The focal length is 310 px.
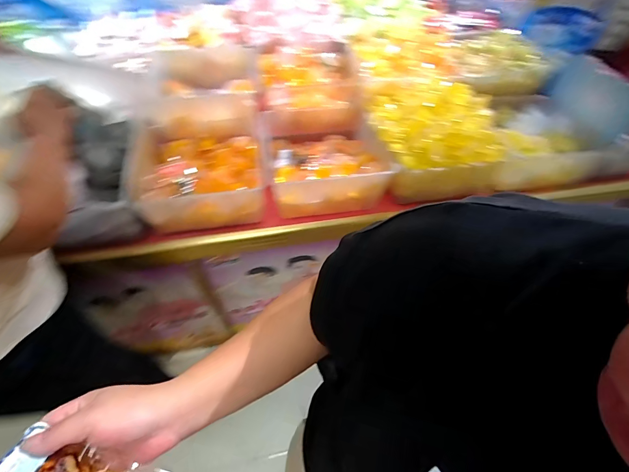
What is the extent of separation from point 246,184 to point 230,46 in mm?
575

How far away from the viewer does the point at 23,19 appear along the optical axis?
1.010 m

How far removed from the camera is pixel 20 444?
0.237 meters

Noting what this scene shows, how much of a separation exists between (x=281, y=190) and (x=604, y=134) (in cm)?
99.4

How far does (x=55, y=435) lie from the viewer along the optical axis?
235 mm

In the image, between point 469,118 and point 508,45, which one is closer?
point 469,118

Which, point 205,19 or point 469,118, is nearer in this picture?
point 469,118

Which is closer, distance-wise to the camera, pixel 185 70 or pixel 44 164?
pixel 44 164

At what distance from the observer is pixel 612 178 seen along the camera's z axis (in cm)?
89.5

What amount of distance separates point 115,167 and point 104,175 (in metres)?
0.030

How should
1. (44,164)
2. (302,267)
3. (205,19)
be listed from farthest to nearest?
(205,19) > (302,267) > (44,164)

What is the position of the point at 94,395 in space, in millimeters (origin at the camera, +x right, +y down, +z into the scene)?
(-187, 134, 261)

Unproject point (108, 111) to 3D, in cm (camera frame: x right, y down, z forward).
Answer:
(-49.1, -29.7, 73.4)

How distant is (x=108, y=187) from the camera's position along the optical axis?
682 millimetres

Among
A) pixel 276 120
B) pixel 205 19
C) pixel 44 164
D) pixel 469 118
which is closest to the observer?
pixel 44 164

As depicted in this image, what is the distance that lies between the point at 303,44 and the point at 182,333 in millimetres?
1120

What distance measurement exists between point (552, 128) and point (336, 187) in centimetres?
75.9

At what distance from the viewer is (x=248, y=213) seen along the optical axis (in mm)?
757

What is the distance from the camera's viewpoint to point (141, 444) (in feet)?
0.837

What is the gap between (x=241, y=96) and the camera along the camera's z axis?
0.798 metres

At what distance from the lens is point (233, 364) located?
0.977ft

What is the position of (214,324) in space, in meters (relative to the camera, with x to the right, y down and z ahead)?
(-0.377, 0.331, 1.162)

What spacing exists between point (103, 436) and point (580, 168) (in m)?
1.114
